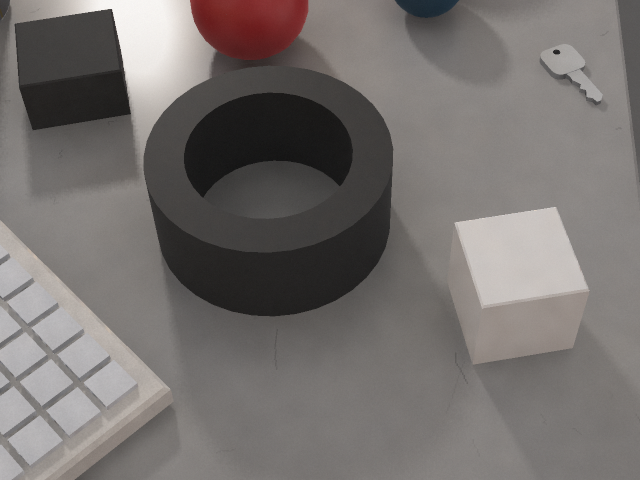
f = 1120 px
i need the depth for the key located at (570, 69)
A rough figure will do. about 60 cm
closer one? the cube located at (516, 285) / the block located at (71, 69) the cube
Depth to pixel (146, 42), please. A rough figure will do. about 62 cm
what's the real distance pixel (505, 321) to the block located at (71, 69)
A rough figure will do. about 25 cm
